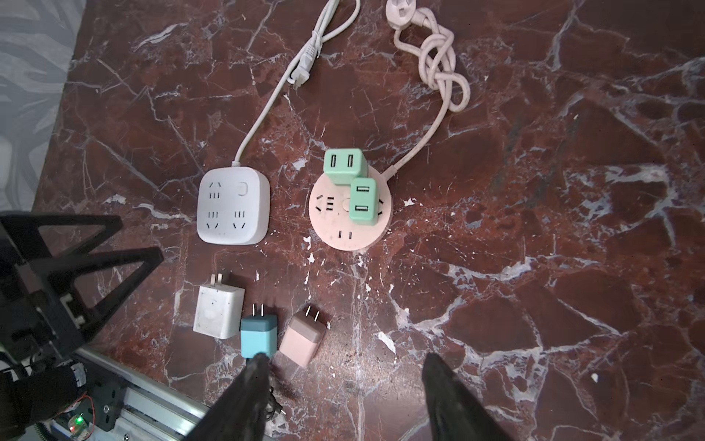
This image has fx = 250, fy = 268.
Which object is smaller, the white square power strip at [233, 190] or the green plug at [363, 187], in terms of real physical size?
Answer:
the green plug
Someone wants to drag the green plug to the white square power strip. Do they drag it right or left in the picture?
Answer:
left
